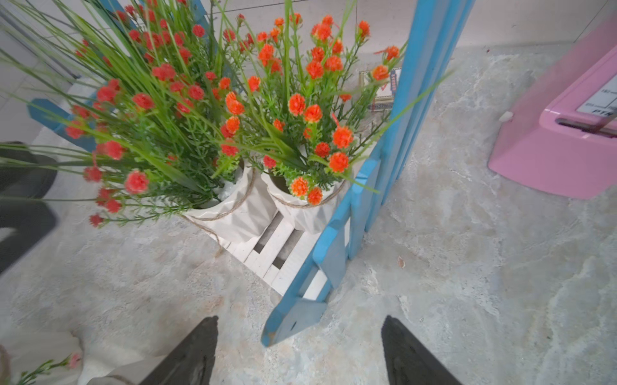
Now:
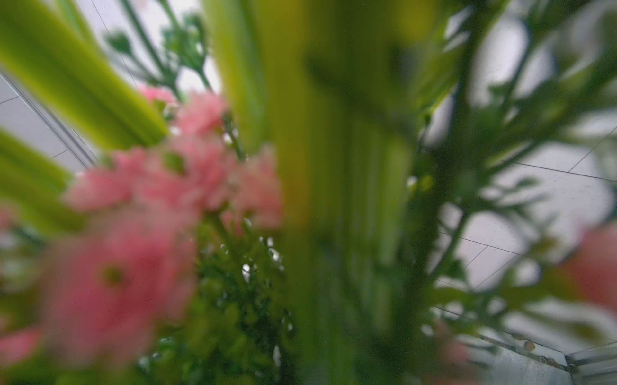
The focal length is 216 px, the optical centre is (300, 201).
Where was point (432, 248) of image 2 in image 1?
moved
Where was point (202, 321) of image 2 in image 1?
moved
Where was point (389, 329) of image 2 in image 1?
moved
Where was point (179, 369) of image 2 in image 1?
moved
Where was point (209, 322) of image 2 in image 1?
moved
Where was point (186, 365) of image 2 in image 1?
moved
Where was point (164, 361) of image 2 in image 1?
moved
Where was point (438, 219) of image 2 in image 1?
moved
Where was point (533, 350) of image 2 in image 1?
out of view
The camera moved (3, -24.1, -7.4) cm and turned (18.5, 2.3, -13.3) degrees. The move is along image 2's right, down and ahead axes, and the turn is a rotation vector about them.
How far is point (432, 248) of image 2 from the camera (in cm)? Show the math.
Match in image 1: it moved, so can't triangulate
Depth ≈ 7.1 cm
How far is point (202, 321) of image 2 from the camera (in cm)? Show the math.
Match in image 1: it moved, so can't triangulate
Depth ≈ 7.9 cm
